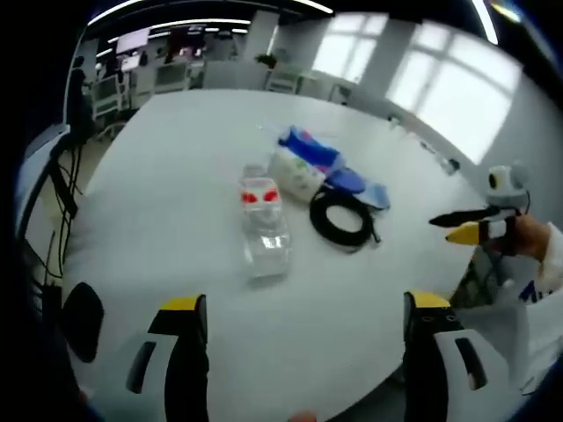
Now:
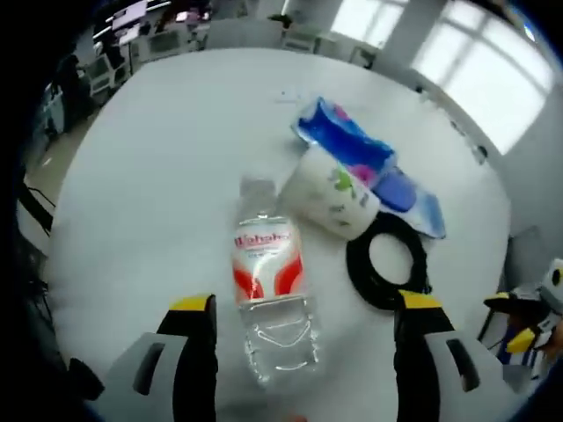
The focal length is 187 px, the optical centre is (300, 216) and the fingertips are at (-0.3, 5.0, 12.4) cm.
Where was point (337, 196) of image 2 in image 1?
[298, 170]
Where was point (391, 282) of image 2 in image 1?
[344, 230]
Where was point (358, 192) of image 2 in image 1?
[311, 169]
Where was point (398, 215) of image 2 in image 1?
[349, 195]
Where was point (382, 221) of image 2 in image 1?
[335, 196]
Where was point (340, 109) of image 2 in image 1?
[307, 133]
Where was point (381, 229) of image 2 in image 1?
[337, 202]
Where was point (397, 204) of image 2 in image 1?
[348, 188]
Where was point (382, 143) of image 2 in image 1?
[332, 148]
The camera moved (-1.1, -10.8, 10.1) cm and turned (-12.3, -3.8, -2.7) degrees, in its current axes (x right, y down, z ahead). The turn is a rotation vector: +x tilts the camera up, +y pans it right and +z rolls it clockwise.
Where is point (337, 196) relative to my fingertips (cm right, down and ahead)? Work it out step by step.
Match in image 1: (298, 170)
Lens distortion: small
With the camera's turn undone = (298, 170) rotated by (12.3, 3.8, 2.7) degrees = (314, 124)
Shift in y = 124 - 196 = -72 px
Pixels from centre = 124 - 216 = -92 px
Depth = (focal length · move down - pixels from centre · move ahead) / shift = (187 · (-10.8) - (-92) · 10.1) / (-72) = (-2019.6 - (-929.2)) / (-72) = -1090.4 / (-72) = 15.1 cm
Right of the camera = (x - centre x) · depth / focal length = (337 - 300) · 15.1 / 187 = 3.0 cm
Down from the camera = (y - centre y) · depth / focal length = (196 - 216) · 15.1 / 187 = -1.6 cm
Offset = (right, down, depth) - fingertips = (3.0, -1.6, 15.1) - (-0.3, 5.0, 12.4) = (3.3, -6.6, 2.7) cm
Would the fingertips close on that exact spot? no
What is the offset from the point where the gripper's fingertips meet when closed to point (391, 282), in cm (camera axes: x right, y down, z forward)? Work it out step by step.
Match in image 1: (344, 230)
Lens distortion: too large to triangulate
Depth ≈ 17.7 cm
Right of the camera ≈ 9.9 cm
Down from the camera ≈ 7.2 cm
Offset = (right, down, depth) - fingertips = (9.9, 7.2, 17.7) - (-0.3, 5.0, 12.4) = (10.2, 2.2, 5.3) cm
Would the fingertips close on that exact spot? no
